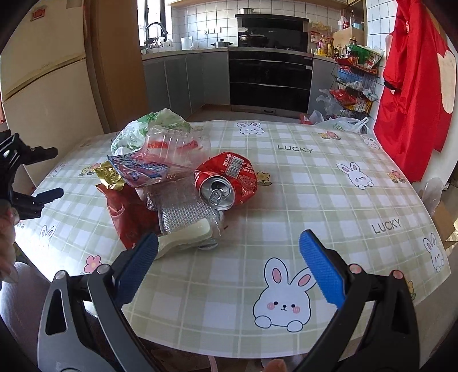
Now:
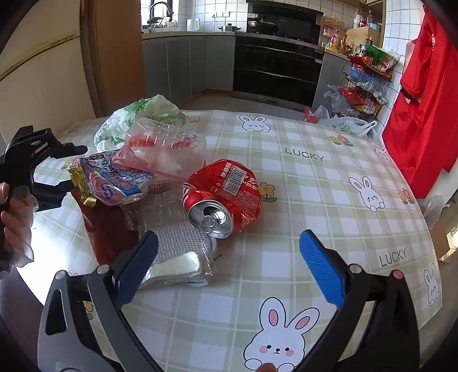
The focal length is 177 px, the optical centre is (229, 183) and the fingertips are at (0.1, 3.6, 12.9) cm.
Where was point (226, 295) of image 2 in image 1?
[234, 258]
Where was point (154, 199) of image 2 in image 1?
[171, 184]
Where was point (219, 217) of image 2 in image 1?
[223, 191]
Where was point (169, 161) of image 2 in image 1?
[181, 157]
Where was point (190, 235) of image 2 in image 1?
[201, 210]
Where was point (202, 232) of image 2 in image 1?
[211, 207]
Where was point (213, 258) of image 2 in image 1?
[221, 227]
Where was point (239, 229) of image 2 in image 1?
[240, 200]
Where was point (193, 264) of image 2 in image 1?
[205, 228]
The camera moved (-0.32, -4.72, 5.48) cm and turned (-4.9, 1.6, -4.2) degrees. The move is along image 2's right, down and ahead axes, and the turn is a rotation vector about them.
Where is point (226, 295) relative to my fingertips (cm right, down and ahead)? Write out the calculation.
In image 1: (234, 258)
Lens distortion: too large to triangulate
Depth ≈ 16.8 cm
Right of the camera ≈ -0.3 cm
Down from the camera ≈ 12.6 cm
From the fingertips = (right, down, depth) - fingertips = (-0.3, 12.6, 16.8) - (0.1, 3.6, 12.9) = (-0.4, 9.0, 3.9) cm
Between the fingers? no
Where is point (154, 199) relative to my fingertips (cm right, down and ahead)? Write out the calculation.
In image 1: (171, 184)
Lens distortion: small
With the camera's turn undone = (171, 184) rotated by (4.9, -1.6, 4.2) degrees = (166, 164)
Disparity in y = 164 - 199 = -35 px
Pixels from centre = 164 - 183 = -19 px
Depth = (focal length · move down - pixels from centre · move ahead) / disparity = (177 · (-4.72) - (-19) · 5.48) / (-35) = (-835.44 - (-104.12)) / (-35) = -731.32 / (-35) = 20.9 cm
Right of the camera ≈ -9.5 cm
Down from the camera ≈ 2.1 cm
From the fingertips = (right, down, depth) - fingertips = (-9.5, 2.1, 20.9) - (0.1, 3.6, 12.9) = (-9.6, -1.5, 8.0) cm
Between the fingers? no
